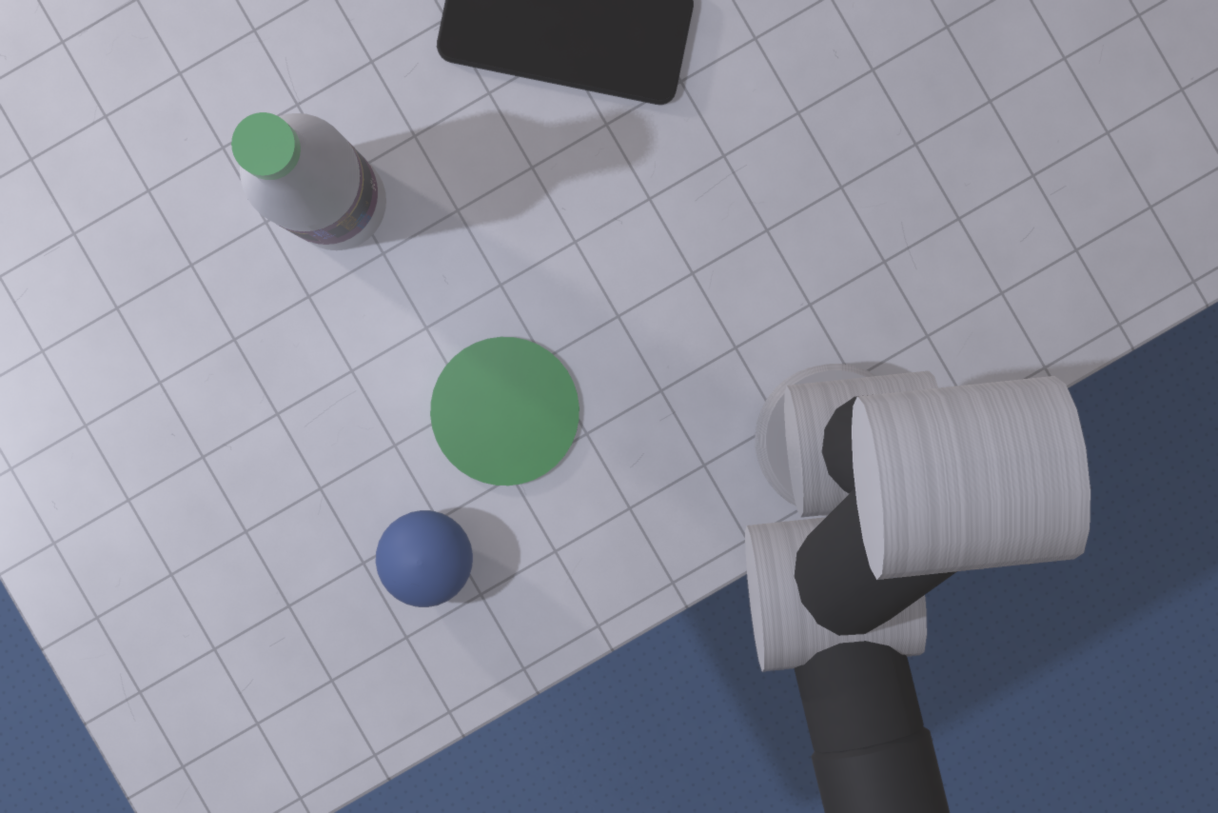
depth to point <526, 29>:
42.5 in
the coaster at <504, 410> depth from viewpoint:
42.6 in
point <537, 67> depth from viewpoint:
42.5 in
